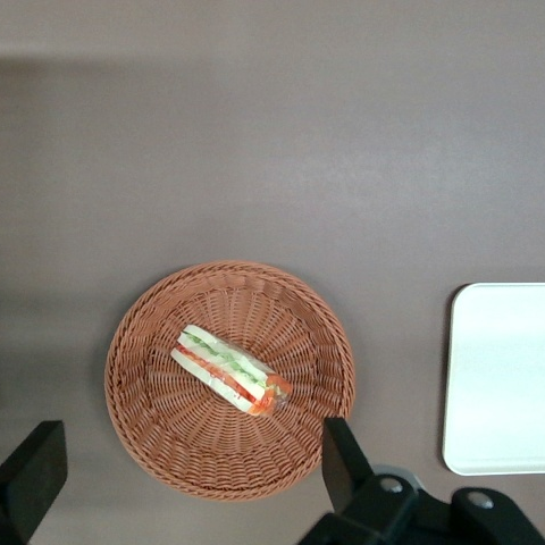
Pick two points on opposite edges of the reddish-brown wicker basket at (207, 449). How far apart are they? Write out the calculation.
Real size ≈ 28.8 cm
Opposite edges: (166, 483), (289, 275)
Size in the image = √((289 - 166)² + (483 - 275)²) = 242 px
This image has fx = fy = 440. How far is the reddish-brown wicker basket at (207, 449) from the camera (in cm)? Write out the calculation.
Distance from the camera = focal length × real size / size in the image = 440 × 28.8 / 242 = 52.4 cm
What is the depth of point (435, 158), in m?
0.550
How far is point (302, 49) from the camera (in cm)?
52.6
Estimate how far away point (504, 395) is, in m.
0.592
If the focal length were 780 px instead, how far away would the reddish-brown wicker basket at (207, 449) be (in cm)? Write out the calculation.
Distance from the camera = focal length × real size / size in the image = 780 × 28.8 / 242 = 92.8 cm
